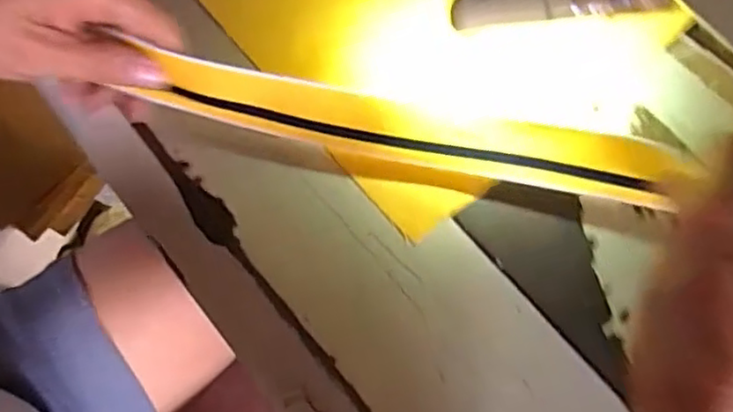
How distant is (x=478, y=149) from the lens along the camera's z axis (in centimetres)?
32.1

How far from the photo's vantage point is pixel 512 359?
31.4 centimetres

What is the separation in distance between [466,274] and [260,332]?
10.6 centimetres

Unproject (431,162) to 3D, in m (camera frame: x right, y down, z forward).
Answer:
(0.032, -0.022, 0.329)

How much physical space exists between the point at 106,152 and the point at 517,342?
24.2cm

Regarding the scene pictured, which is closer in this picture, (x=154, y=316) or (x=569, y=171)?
(x=569, y=171)

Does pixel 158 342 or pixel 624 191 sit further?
pixel 158 342

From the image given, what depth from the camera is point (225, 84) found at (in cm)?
32.2

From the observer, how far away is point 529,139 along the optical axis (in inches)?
12.40

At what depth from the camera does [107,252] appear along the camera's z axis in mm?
458

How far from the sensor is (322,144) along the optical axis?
13.03 inches

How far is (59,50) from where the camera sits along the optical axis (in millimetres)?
296

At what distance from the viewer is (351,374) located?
1.012ft

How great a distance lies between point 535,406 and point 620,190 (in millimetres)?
109

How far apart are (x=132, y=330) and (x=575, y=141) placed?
1.015ft

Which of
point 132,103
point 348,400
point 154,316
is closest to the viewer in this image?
point 348,400

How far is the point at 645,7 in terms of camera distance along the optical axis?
0.256 meters

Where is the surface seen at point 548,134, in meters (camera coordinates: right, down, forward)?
(0.085, -0.034, 0.312)

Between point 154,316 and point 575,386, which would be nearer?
point 575,386

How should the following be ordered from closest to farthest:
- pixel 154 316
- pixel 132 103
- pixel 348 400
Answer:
1. pixel 348 400
2. pixel 132 103
3. pixel 154 316

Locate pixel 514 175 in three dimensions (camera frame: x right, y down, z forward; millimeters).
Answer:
(73, -15, 327)

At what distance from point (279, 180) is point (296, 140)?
0.024 meters
